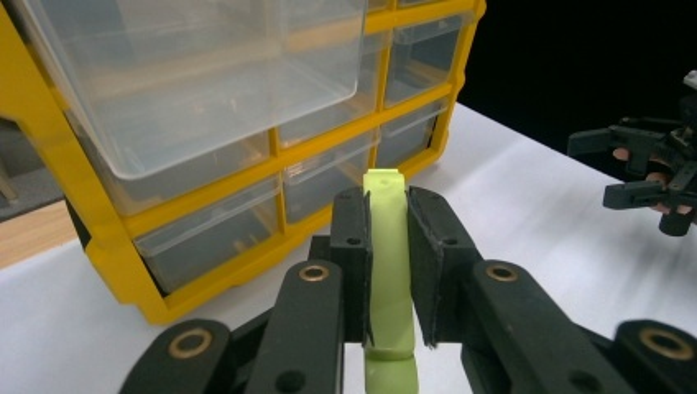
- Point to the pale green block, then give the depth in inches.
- (390, 253), 3.6 in
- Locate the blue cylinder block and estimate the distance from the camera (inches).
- I can't find the blue cylinder block in this picture.
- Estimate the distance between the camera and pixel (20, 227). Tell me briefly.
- 15.7 in, roughly.
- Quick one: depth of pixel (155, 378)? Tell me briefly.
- Somewhere near 2.0 in.
